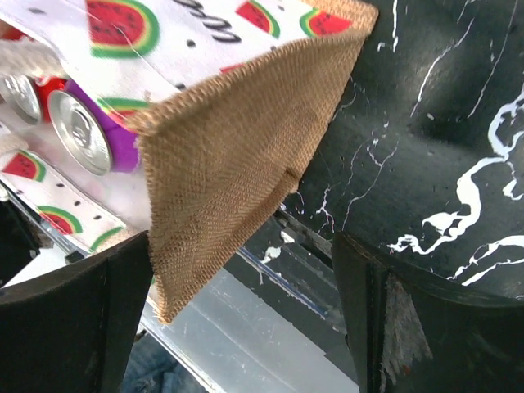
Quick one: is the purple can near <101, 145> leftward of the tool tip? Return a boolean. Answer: True
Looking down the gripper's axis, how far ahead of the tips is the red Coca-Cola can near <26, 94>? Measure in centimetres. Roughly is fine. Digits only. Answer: 10
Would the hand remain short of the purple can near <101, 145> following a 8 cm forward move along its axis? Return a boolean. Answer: False
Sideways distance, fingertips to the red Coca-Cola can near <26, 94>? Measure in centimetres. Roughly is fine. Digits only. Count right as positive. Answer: -14
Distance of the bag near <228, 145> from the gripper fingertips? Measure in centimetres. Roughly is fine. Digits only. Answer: 4
